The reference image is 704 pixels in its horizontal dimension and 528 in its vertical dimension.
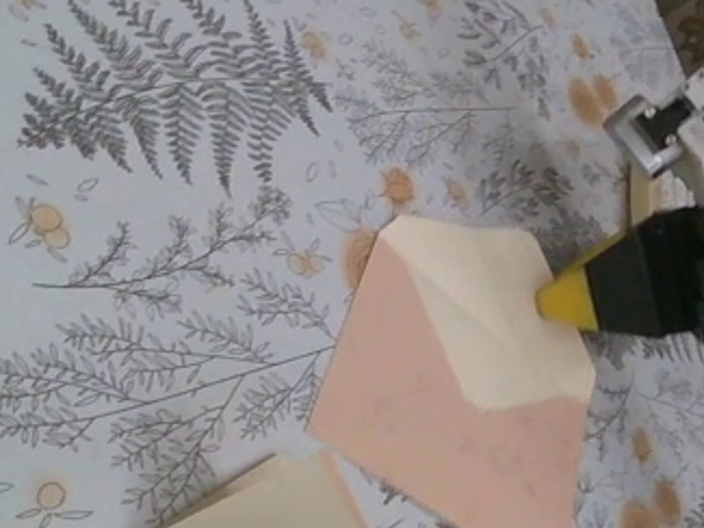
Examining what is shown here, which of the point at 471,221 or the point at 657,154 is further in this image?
the point at 471,221

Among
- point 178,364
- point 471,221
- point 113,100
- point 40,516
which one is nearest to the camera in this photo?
point 40,516

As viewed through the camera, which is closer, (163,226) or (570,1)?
(163,226)

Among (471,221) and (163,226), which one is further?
(471,221)

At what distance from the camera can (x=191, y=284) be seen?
1.090ft

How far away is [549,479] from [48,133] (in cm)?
28.4

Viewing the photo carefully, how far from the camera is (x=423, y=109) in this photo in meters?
0.472

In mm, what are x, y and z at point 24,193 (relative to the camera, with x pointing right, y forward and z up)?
(-110, 303, 24)

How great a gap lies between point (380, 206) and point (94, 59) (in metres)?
0.145

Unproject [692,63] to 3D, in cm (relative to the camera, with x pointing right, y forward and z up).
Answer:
(34.1, 82.1, 20.1)

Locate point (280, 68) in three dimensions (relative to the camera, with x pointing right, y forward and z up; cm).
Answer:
(-3.2, 40.9, 9.2)

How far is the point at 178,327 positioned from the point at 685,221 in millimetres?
256

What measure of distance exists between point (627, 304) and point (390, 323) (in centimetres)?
12.9

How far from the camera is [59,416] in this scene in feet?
0.923

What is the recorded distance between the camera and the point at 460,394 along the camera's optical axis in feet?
1.331

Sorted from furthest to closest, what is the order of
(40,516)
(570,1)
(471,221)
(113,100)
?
(570,1), (471,221), (113,100), (40,516)

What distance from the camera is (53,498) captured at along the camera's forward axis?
0.270 m

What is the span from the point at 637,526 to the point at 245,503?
278 millimetres

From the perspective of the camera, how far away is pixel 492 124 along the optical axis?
1.682 feet

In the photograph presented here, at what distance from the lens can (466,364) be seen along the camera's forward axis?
0.417m

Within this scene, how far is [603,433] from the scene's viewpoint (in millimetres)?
472

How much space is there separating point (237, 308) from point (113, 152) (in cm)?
7.4

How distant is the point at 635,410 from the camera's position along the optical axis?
50.3 cm
